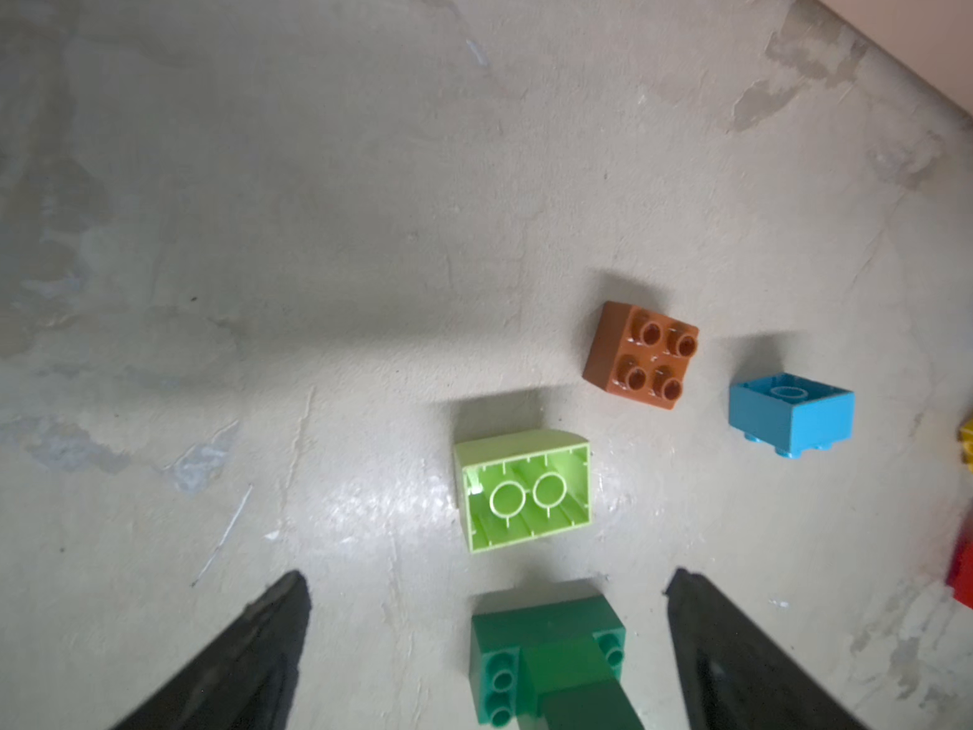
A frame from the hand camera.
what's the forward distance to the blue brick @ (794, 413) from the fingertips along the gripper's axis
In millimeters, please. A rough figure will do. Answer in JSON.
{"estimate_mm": 72}

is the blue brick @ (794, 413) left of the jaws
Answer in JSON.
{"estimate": false}

